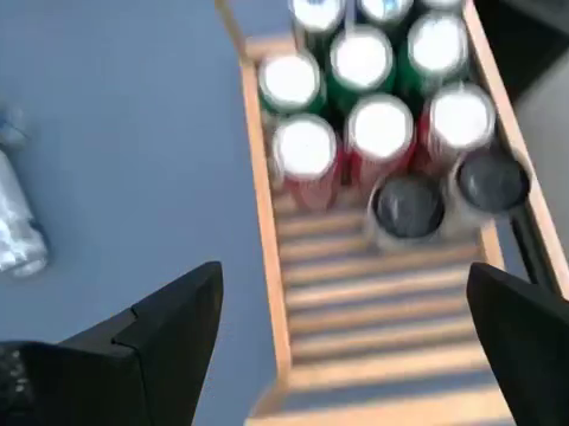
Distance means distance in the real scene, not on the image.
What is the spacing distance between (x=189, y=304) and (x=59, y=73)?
569 mm

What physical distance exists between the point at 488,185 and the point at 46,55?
22.70 inches

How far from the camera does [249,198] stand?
46.4cm

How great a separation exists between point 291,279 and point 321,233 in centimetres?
6.3

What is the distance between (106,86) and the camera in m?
0.52

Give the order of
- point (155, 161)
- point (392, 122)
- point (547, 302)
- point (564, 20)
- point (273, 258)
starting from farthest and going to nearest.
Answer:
1. point (564, 20)
2. point (155, 161)
3. point (273, 258)
4. point (392, 122)
5. point (547, 302)

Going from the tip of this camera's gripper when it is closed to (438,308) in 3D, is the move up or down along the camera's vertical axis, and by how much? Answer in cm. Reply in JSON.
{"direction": "down", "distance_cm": 8.4}

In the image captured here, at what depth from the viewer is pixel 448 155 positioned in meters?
0.32

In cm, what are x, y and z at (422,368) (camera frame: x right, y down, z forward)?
(13.8, 15.6, 37.4)

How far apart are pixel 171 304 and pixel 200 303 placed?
10 mm

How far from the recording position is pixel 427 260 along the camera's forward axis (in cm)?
41.5

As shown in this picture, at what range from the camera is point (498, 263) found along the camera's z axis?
0.39 m

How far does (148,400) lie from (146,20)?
569 mm

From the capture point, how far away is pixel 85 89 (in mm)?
524

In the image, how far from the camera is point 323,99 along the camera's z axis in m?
0.35

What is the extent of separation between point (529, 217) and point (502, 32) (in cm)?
61.0

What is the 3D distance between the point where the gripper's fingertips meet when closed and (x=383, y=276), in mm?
330

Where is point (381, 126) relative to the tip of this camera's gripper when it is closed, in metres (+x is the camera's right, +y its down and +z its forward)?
(0.064, -0.094, 0.218)

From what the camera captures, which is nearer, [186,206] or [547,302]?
[547,302]

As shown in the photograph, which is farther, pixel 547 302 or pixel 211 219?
pixel 211 219

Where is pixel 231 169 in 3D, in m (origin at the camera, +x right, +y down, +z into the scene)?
(-0.063, -0.052, 0.474)

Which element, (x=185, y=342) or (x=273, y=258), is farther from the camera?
(x=273, y=258)

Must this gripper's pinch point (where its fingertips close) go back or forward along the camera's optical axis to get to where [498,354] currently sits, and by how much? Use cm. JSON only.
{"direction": "back", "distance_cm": 2.0}

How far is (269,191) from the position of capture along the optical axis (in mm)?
445

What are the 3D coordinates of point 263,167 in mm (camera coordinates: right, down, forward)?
(-23, -53, 451)

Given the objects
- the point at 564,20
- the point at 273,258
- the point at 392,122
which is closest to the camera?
the point at 392,122

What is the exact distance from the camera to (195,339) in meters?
0.09
